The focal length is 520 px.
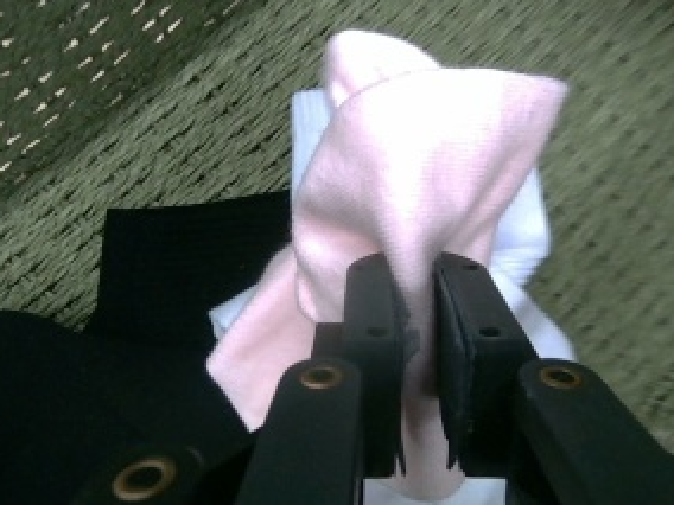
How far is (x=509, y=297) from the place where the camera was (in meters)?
0.19

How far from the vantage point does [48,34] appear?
0.603 ft

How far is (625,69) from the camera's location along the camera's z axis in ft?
0.76

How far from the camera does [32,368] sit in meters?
0.19

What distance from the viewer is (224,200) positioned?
0.21 meters

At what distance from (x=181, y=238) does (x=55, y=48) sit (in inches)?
3.14

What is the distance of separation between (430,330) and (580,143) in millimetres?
160

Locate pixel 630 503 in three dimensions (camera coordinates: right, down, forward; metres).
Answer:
(0.029, 0.025, 0.048)

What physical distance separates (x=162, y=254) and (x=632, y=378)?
0.644 ft

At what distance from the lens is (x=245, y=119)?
0.737ft

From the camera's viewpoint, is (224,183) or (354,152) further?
(224,183)

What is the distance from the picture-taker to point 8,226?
215 mm

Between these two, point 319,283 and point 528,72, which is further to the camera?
point 528,72

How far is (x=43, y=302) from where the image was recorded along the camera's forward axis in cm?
21.0

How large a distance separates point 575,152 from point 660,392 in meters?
0.11

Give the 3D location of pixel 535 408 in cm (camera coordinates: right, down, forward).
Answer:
(2.5, 2.0, 6.4)

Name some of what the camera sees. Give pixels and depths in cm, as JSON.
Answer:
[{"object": "pink sock", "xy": [418, 157], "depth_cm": 10.1}, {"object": "black sock", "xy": [15, 416], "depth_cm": 19.1}, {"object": "white sock", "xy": [525, 233], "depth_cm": 20.7}]

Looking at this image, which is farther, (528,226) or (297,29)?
(297,29)
